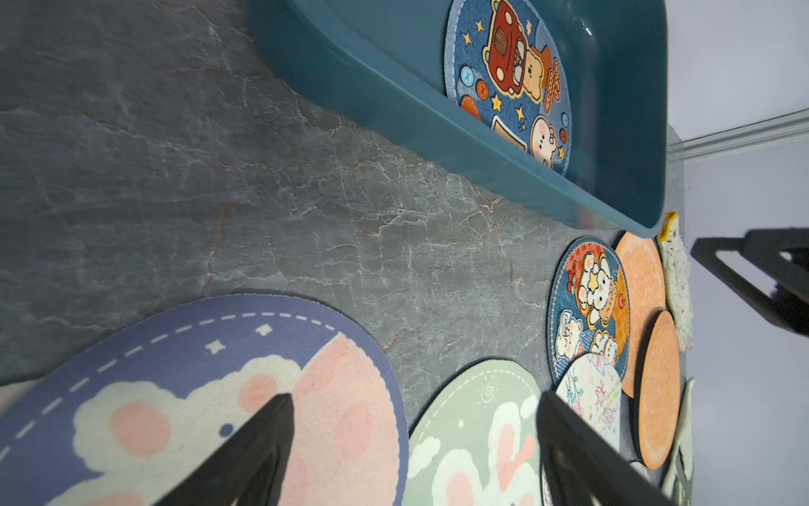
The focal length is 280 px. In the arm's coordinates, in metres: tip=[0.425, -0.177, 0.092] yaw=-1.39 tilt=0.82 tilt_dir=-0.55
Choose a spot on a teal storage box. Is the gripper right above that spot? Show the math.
Teal storage box: pixel (358, 53)
Spot straight below the gripper: (331, 362)
Error right in the picture ~ -0.020 m (as if seen from straight overhead; perspective puts the point's pixel right of the landing spot)
Error up in the picture ~ 0.110 m
Picture right, in the arm's axes = (cos(yaw), sin(yaw)) = (cos(-1.39), sin(-1.39)) = (0.180, -0.984)
Picture up, in the arm's axes = (-sin(yaw), cos(yaw)) = (0.984, 0.180)
Move = error right * picture right + error up * picture up = -0.020 * (0.180, -0.984) + 0.110 * (0.984, 0.180) = (0.105, 0.039) m
Goal = tip + move = (0.425, -0.177) + (0.105, 0.039) = (0.530, -0.138) m
Distance to move = sqrt(0.105**2 + 0.039**2) = 0.112 m
Lined up (within 0.02 m)? 0.112 >= 0.02, so no
